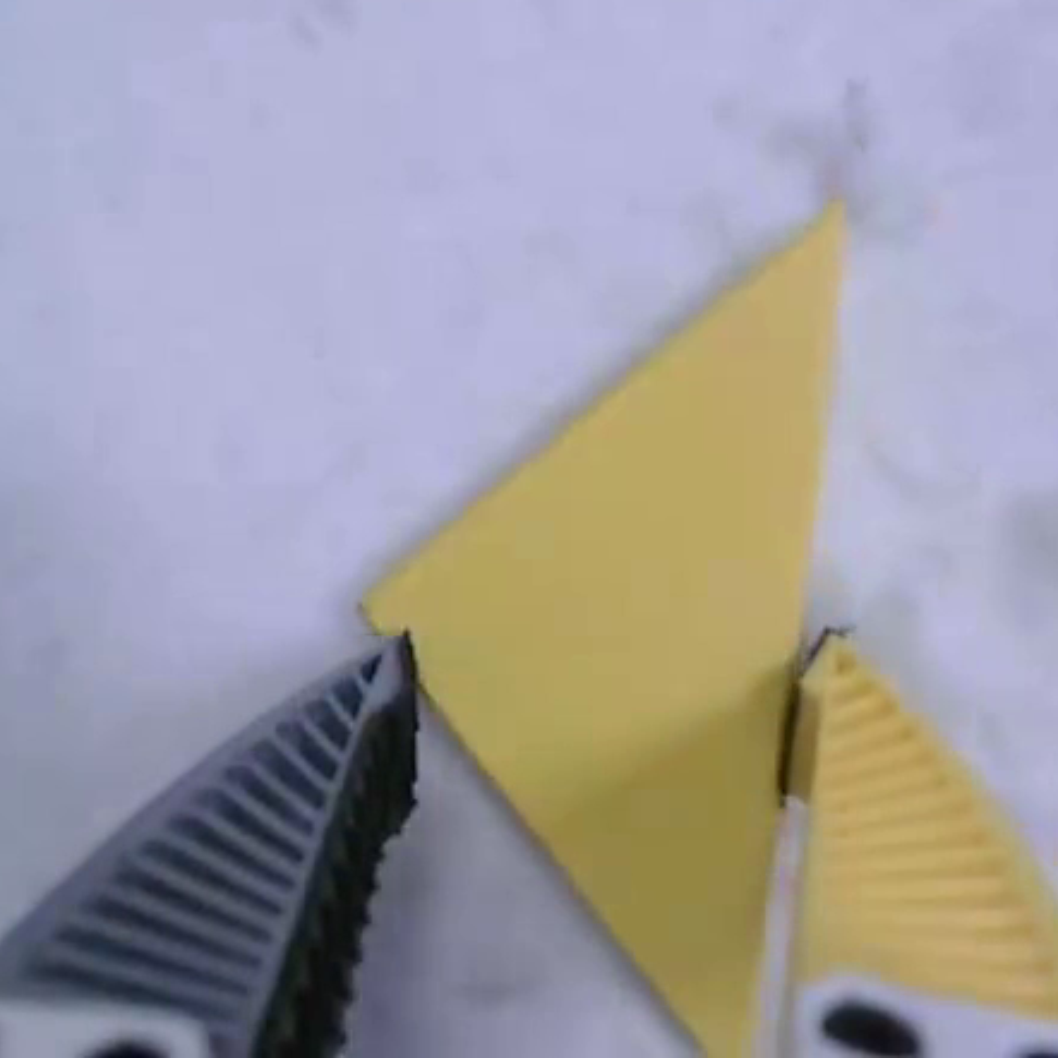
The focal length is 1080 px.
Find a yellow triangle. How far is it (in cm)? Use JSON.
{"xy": [603, 620], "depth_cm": 12.0}
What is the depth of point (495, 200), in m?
0.127
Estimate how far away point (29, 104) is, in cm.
13.8
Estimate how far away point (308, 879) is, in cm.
9.0
